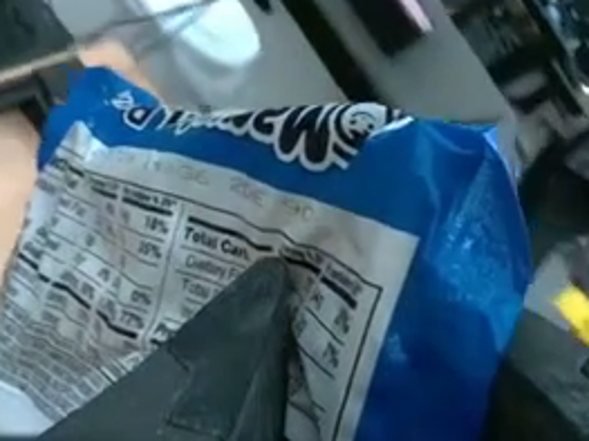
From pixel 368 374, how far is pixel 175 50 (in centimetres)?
126.8

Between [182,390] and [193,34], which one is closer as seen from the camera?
[182,390]

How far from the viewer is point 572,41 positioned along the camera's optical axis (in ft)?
11.814

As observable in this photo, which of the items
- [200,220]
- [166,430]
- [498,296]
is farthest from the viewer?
[200,220]

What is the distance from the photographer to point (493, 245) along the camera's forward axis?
0.281 feet

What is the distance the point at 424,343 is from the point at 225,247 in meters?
0.040

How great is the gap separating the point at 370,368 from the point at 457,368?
0.011 meters

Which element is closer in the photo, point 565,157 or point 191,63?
point 565,157

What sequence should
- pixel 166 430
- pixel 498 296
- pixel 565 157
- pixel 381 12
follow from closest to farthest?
pixel 166 430 < pixel 498 296 < pixel 565 157 < pixel 381 12

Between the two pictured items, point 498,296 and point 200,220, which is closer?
point 498,296

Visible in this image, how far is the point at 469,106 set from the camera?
1.133 m

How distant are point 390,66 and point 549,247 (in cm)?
39.5

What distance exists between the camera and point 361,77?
890mm

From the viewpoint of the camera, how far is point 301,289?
0.323 feet

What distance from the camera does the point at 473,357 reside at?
82 millimetres

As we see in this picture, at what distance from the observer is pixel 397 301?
86 millimetres

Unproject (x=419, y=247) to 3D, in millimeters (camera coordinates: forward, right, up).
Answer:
(86, 15, -3)

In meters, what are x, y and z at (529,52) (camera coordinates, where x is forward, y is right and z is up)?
(3.470, 1.137, 0.815)

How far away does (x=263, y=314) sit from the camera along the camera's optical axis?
8.6 centimetres

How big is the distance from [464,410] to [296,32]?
34.76 inches

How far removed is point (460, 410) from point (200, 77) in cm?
132.9

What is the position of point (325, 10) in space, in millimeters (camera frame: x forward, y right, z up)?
(880, 38, 260)

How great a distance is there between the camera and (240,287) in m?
0.094
